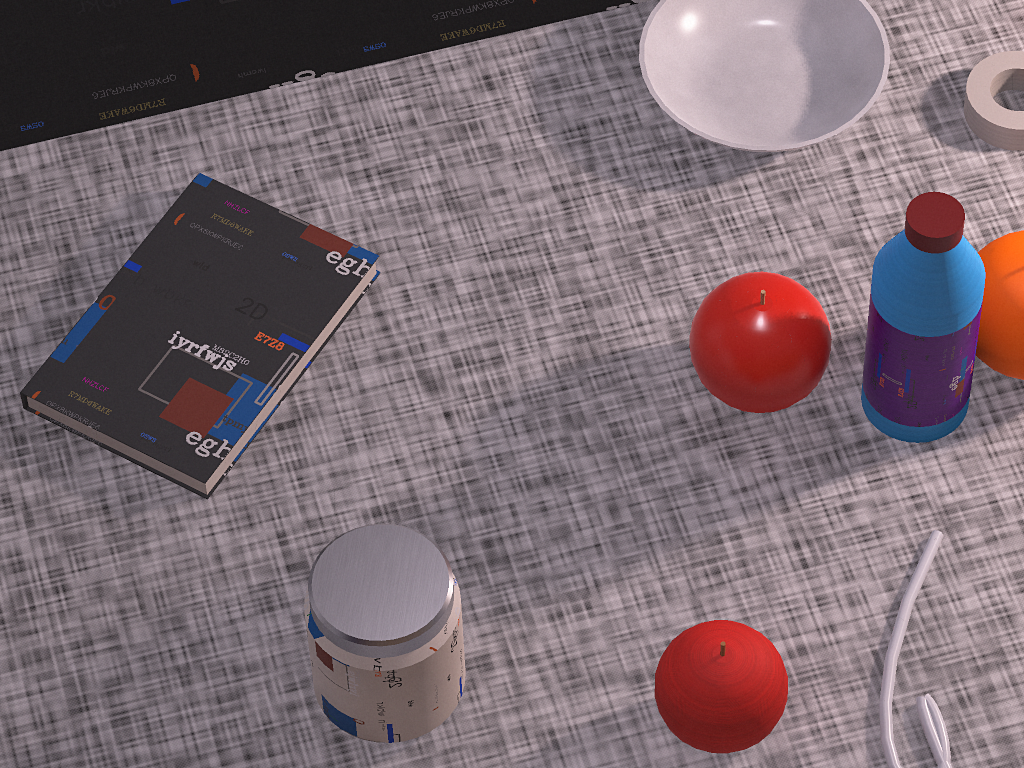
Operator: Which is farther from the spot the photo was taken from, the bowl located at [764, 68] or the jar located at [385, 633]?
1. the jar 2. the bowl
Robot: 2
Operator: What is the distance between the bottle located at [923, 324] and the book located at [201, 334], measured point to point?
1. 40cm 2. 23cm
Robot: 1
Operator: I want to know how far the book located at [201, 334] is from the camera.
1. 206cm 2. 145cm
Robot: 1
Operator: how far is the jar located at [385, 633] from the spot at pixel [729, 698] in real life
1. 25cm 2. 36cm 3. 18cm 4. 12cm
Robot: 3
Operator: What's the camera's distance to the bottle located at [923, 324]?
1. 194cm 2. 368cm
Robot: 1
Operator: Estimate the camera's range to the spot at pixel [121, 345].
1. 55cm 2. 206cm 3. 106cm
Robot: 2
